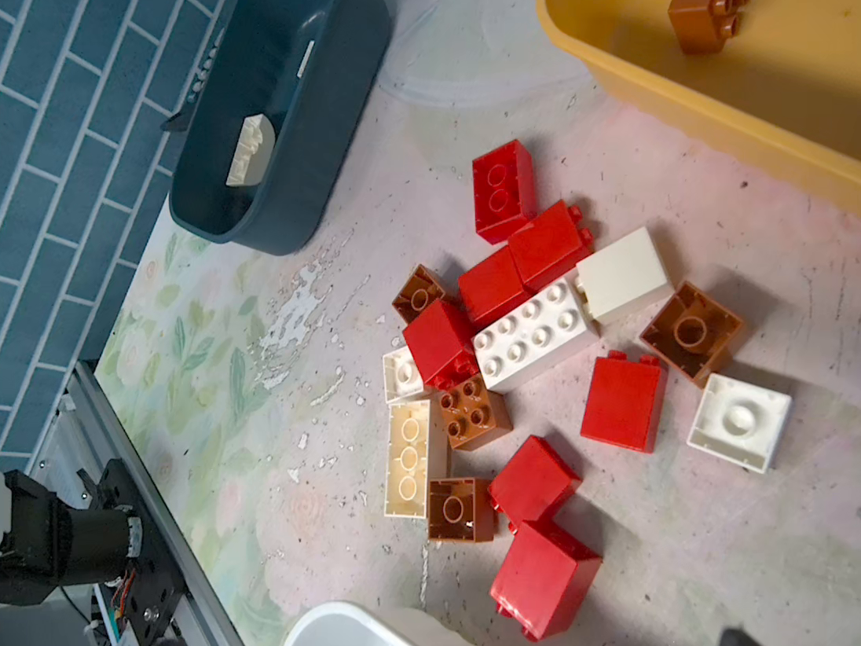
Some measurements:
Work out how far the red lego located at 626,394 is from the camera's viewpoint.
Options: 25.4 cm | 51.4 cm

25.4 cm

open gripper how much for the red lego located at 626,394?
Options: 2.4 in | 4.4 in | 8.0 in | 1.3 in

1.3 in

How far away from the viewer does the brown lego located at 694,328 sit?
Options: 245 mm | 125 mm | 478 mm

245 mm

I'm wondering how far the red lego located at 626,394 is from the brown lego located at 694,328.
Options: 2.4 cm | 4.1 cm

4.1 cm

